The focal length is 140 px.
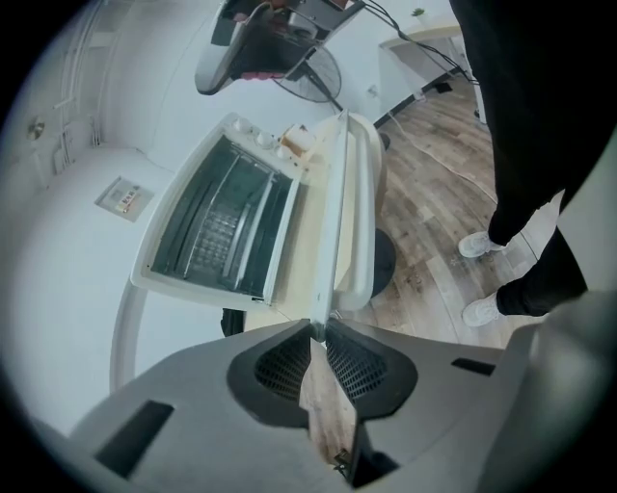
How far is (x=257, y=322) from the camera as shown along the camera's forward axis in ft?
1.105

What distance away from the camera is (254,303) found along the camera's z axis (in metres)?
0.263

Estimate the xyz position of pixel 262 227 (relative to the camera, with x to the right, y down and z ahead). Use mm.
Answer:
(-117, -44, 333)

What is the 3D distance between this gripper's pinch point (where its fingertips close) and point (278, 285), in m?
0.223

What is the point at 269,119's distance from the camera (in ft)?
3.727

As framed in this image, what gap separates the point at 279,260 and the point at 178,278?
199mm

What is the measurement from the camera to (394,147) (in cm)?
108.1

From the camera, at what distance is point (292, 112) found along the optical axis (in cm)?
110.3

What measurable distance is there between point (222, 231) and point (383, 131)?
1.775 m

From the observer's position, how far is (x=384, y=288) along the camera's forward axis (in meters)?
0.846

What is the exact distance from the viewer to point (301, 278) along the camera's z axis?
272 millimetres

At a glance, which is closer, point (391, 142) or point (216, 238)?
point (216, 238)

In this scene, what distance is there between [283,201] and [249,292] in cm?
23.8

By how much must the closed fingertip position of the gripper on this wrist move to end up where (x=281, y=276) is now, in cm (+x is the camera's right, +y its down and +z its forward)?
(-7.9, 1.6, 21.1)

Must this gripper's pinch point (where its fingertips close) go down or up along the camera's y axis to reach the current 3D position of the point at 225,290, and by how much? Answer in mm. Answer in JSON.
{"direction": "down", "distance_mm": 28}

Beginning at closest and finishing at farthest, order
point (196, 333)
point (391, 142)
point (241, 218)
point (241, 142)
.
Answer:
point (241, 142) → point (241, 218) → point (196, 333) → point (391, 142)

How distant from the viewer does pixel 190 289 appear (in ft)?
0.614

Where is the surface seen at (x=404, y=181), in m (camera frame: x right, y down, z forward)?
(0.698, -0.493, 0.948)

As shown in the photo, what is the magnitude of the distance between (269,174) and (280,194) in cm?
6.3

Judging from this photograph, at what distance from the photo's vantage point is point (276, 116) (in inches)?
44.26

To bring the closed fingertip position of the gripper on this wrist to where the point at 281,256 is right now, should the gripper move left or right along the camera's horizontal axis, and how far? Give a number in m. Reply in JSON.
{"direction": "left", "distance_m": 0.079}

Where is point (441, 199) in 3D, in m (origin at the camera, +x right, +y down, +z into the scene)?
(0.816, -0.295, 0.726)

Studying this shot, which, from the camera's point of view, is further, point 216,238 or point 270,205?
point 216,238

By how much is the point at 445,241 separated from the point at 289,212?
874 millimetres

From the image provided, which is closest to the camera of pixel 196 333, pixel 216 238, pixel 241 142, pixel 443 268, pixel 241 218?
pixel 241 142

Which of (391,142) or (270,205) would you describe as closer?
(270,205)

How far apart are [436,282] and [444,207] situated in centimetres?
46.5
